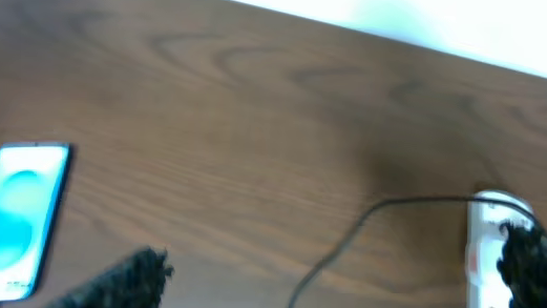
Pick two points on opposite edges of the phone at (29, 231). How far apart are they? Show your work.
True size: about 16.0 cm
Edge pixels: (29, 143), (29, 295)
Size in pixels = 295 - 143 = 152 px
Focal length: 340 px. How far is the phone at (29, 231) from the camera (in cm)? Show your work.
Distance = focal length * true size / size in pixels = 340 * 16.0 / 152 = 35.8 cm
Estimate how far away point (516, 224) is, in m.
0.365
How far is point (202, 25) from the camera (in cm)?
47.0
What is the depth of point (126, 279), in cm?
8.1
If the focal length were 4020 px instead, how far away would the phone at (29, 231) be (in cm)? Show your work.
Distance = focal length * true size / size in pixels = 4020 * 16.0 / 152 = 423.2 cm
